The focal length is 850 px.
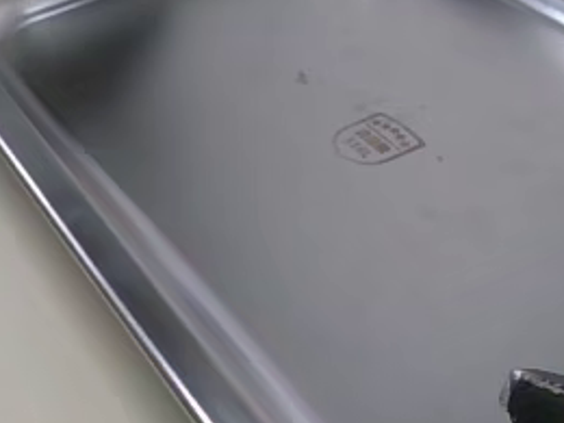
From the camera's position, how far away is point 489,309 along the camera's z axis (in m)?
0.21

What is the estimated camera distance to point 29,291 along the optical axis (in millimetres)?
210

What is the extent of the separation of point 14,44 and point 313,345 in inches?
6.63

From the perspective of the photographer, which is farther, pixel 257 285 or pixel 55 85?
pixel 55 85

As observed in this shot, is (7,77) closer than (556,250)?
No

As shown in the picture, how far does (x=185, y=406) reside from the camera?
153mm

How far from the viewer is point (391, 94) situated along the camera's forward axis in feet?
0.90

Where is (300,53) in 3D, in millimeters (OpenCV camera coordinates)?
(5, -51, 291)

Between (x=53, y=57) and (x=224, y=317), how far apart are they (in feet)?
0.44

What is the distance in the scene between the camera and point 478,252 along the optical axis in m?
0.22

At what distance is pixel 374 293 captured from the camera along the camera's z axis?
209 mm

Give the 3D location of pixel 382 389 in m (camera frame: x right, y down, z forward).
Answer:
(0.022, 0.039, 0.187)

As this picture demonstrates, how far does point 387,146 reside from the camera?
25.3cm

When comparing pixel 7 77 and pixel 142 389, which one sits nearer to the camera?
pixel 142 389

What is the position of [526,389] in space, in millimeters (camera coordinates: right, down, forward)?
(29, 21, 103)

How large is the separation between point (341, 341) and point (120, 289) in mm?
54

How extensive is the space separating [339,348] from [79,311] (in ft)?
0.21

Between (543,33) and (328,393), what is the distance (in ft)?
0.54

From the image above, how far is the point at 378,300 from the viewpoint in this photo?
0.21 meters

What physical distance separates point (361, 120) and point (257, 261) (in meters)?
0.07

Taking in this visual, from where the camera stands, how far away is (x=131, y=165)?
246mm
